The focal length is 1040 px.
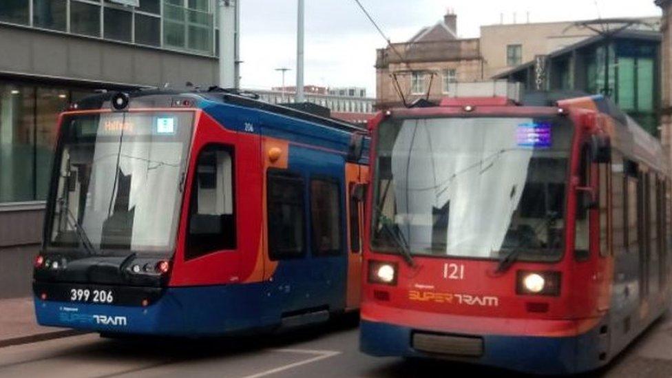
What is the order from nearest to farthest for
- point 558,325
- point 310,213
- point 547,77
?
point 558,325 < point 310,213 < point 547,77

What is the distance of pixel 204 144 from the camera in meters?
11.8

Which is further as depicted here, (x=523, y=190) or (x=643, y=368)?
(x=643, y=368)

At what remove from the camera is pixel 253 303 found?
40.9 feet

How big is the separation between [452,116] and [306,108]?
6.16 meters

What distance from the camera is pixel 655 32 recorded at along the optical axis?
195ft

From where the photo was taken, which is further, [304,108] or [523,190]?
[304,108]

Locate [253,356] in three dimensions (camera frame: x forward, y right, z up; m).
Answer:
(12.88, -1.03, -2.07)

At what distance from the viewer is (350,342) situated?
14.3 meters

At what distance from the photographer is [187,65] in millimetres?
24828

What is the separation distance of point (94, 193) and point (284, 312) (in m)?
2.93

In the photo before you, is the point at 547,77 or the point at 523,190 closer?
the point at 523,190

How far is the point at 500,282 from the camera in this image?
31.4 feet

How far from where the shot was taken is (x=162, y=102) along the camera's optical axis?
11969mm

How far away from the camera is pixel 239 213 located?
1225 centimetres

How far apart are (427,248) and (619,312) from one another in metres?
2.65

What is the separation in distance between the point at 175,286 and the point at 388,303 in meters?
2.59

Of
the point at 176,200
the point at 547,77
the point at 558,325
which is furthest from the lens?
the point at 547,77

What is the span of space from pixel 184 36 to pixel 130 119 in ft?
43.3

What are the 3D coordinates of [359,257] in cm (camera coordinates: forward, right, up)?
(1562, 35, -103)

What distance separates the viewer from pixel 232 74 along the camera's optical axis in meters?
19.5

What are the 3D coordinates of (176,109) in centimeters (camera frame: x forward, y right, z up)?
(1184, -181, 91)

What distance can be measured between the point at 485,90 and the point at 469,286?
6.77ft
